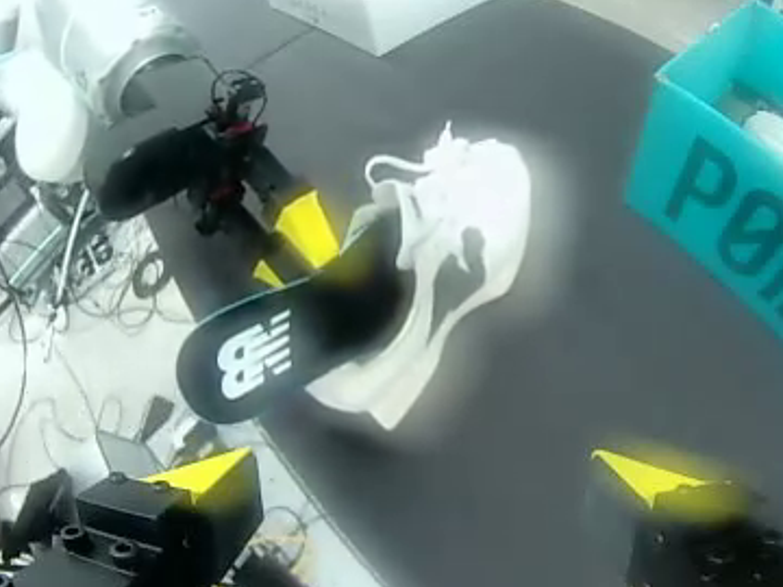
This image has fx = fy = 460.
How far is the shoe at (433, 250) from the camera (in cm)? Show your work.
Real span ≈ 25.2 cm
Opposite edges: (385, 426), (465, 139)
Span in pixels = √((465 - 385)² + (426 - 139)²) = 298 px
Distance from the camera = focal length · real span / span in pixels = 460 · 25.2 / 298 = 38.9 cm
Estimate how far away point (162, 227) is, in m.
0.513
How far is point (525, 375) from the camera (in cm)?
37.0
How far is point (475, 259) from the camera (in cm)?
36.6
